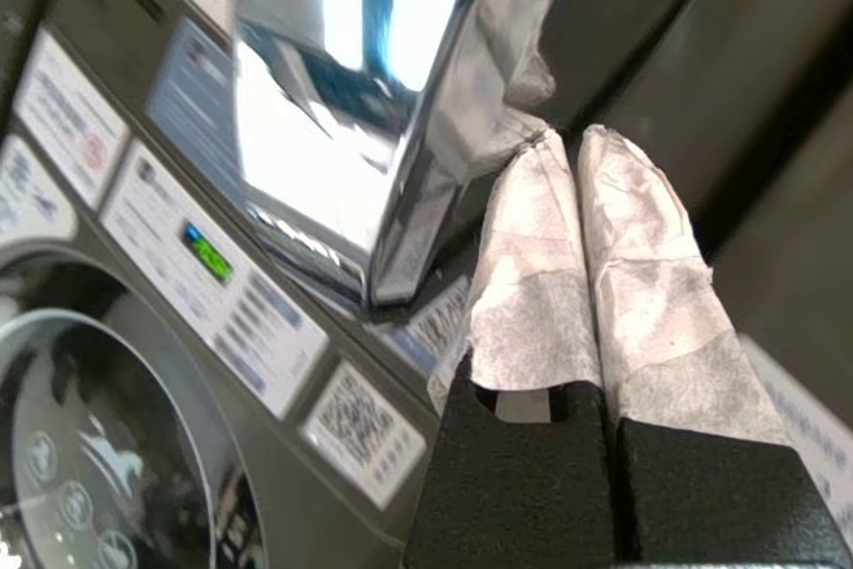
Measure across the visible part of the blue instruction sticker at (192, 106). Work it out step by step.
Actual span ≈ 13.1 cm
Opposite edges: (187, 18), (196, 166)
Span in pixels = sqrt((196 - 187)^2 + (166 - 18)^2) = 148 px
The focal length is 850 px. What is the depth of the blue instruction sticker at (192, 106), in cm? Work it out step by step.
Distance from the camera = focal length * actual span / span in pixels = 850 * 13.1 / 148 = 75.2 cm
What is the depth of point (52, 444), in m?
0.94
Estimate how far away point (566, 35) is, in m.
0.57
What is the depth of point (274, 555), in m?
0.78
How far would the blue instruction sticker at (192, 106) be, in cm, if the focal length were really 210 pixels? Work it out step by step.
Distance from the camera = focal length * actual span / span in pixels = 210 * 13.1 / 148 = 18.6 cm
